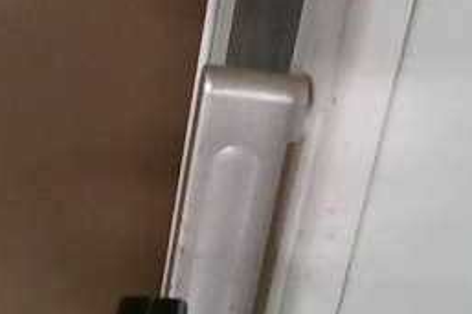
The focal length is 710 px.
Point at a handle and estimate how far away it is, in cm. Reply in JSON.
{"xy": [248, 111], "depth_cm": 17.5}
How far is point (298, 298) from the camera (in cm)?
17.4
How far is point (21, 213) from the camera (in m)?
0.382
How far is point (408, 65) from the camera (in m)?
0.157
